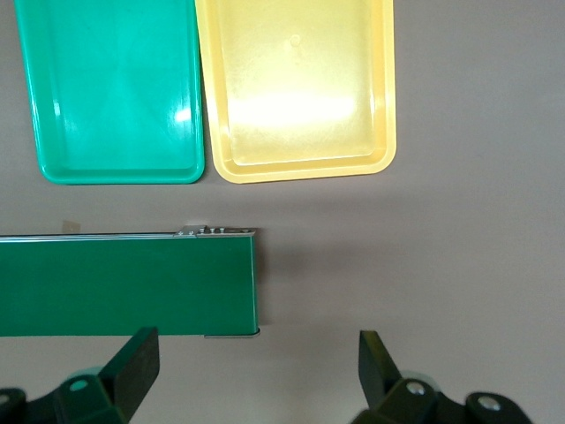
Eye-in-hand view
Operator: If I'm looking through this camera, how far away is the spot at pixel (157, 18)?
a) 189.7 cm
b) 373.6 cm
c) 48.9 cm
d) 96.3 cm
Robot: c)
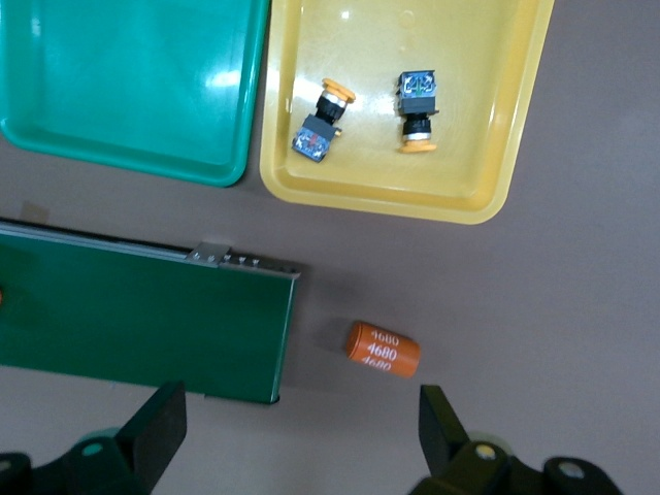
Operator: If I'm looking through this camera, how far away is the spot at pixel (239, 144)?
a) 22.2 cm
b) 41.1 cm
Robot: b)
